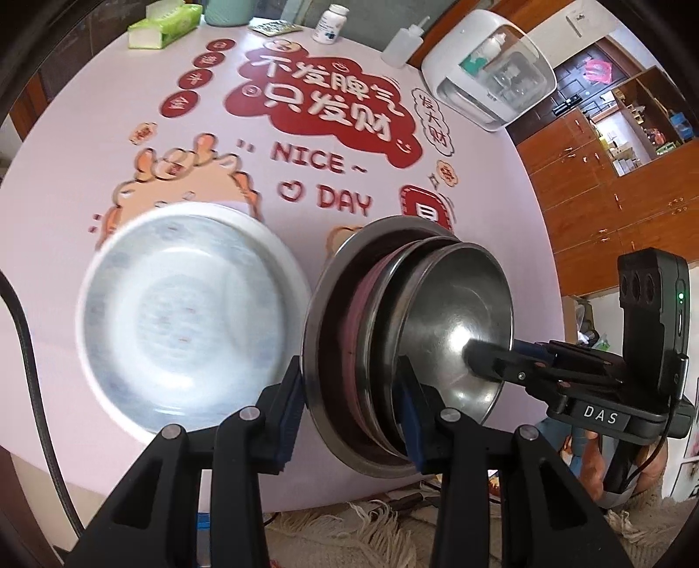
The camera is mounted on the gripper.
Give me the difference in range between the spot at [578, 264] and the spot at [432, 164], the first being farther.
~93.2 cm

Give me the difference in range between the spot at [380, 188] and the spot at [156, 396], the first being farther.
~16.3 cm

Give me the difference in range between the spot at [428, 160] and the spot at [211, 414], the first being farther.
~20.8 cm

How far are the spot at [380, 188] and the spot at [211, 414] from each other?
~32.5 cm

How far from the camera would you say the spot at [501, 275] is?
~14.0 cm

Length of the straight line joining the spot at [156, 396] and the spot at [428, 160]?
~49.1 cm

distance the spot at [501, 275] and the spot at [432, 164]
~34.2 cm

